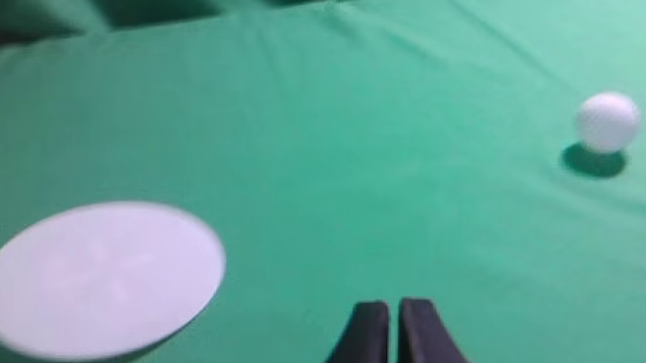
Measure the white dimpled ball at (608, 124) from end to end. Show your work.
True span ≈ 3.9 cm
Edges: (608, 92), (608, 152)
Span in the image = 152 - 92 = 60 px
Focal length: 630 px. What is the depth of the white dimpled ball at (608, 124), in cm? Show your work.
Depth = focal length × true span / span in the image = 630 × 3.9 / 60 = 41.0 cm
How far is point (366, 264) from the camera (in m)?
0.34
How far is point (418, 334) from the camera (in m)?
0.10
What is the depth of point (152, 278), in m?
0.33
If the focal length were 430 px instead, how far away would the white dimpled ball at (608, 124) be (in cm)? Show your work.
Depth = focal length × true span / span in the image = 430 × 3.9 / 60 = 27.9 cm
